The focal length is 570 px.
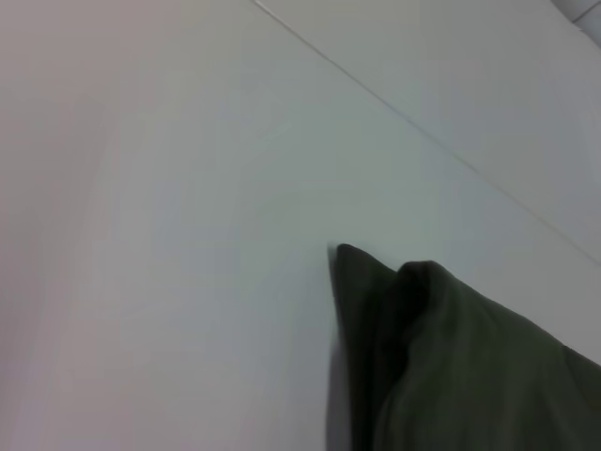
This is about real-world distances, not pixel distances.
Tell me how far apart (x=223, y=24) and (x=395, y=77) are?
14.4 cm

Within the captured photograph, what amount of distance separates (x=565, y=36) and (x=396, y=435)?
31.23 inches

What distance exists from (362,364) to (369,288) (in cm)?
3.5

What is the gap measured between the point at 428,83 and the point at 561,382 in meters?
0.224

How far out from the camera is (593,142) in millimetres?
632

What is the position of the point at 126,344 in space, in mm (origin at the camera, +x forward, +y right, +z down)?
(177, -52, 35)

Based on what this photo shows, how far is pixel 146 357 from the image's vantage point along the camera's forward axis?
179 mm

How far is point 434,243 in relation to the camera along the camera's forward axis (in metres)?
0.316

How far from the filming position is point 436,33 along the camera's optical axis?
0.485m

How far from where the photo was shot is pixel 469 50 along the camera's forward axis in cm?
51.9

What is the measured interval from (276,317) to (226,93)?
11.1 centimetres

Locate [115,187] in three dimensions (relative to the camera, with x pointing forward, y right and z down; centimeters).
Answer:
(20.1, -6.3, -1.5)

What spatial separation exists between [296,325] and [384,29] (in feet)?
0.907

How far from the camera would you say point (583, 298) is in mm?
405

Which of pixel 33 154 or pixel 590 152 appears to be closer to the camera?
pixel 33 154

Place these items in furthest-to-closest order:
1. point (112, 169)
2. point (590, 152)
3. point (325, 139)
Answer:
1. point (590, 152)
2. point (325, 139)
3. point (112, 169)

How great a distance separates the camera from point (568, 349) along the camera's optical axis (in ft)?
1.102

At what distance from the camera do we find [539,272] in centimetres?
38.1

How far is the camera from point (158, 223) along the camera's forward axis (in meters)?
0.206

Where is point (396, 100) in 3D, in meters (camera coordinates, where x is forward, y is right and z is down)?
(0.375, 0.067, -0.085)

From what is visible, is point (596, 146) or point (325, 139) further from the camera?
point (596, 146)

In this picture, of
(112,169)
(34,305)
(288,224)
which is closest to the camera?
(34,305)

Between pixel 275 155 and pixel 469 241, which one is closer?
pixel 275 155
